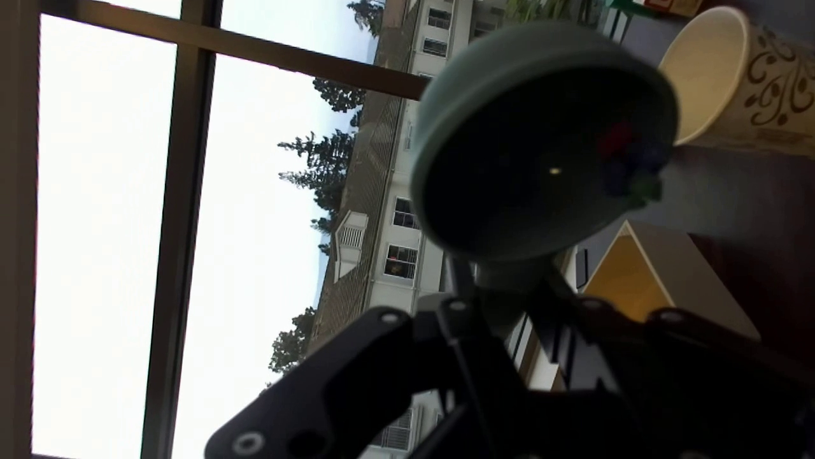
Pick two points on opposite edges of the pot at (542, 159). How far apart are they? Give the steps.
Actual span ≈ 5.8 cm
Opposite edges: (414, 132), (669, 154)
Span in the image = √((669 - 414)² + (154 - 132)²) = 256 px
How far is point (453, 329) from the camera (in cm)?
11.4
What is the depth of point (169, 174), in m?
0.887
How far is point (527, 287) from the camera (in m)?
0.142
